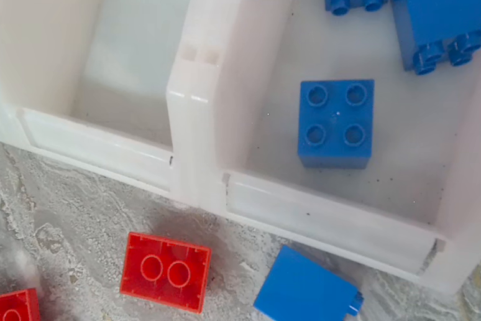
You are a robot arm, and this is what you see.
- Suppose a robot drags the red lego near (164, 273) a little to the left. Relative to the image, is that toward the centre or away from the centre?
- away from the centre
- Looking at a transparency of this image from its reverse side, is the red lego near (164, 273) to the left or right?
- right
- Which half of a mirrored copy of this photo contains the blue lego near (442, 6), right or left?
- left
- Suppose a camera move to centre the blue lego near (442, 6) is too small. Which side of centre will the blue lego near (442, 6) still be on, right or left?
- right
